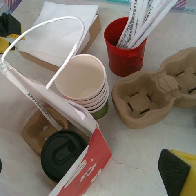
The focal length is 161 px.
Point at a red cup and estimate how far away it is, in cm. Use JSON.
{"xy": [124, 51], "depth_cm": 34.2}
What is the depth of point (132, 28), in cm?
35.8
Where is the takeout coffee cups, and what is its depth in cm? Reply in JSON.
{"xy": [82, 81], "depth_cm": 34.7}
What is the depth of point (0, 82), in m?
0.283
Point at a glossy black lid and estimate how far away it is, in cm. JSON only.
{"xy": [63, 154], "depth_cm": 26.9}
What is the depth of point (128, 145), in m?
0.368
